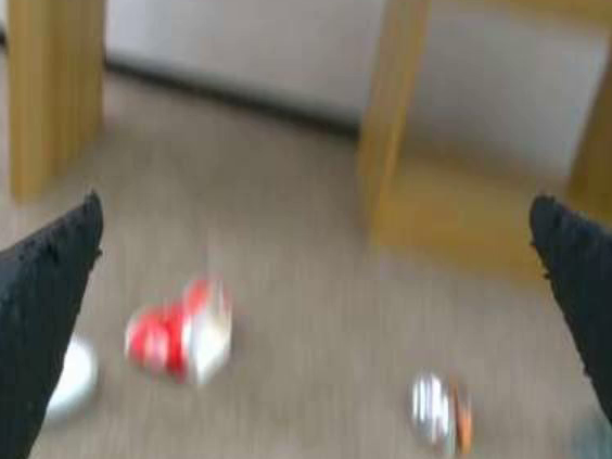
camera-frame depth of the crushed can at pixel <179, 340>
680 millimetres
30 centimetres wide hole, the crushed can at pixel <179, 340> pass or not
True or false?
True
